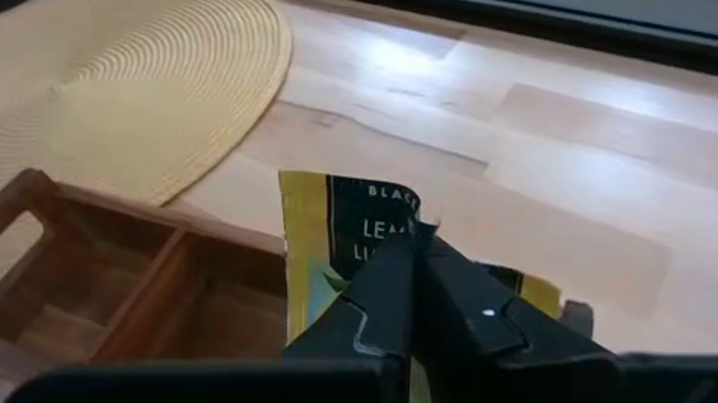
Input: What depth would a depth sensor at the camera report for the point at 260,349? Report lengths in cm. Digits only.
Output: 21.8
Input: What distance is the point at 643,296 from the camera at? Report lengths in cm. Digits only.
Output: 21.2
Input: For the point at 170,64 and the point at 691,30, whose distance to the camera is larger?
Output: point at 170,64
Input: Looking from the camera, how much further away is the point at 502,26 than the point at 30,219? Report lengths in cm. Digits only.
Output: 6.0
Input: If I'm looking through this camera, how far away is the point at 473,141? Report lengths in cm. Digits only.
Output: 28.8
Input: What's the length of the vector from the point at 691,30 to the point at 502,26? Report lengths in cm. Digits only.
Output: 12.1
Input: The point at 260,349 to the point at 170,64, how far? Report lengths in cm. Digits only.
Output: 26.5
